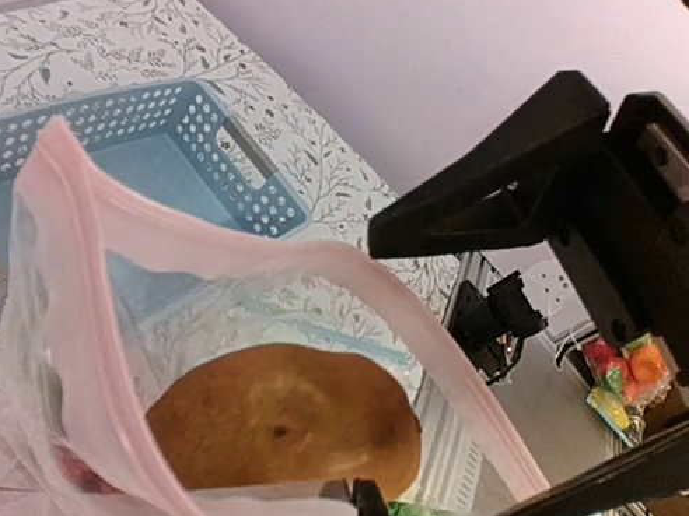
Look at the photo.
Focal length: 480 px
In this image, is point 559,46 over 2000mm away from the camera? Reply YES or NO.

NO

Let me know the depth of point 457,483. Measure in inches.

20.4in

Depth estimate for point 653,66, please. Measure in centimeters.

58.5cm

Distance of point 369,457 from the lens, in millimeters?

123mm

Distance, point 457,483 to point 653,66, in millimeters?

658mm

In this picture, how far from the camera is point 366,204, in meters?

0.707m

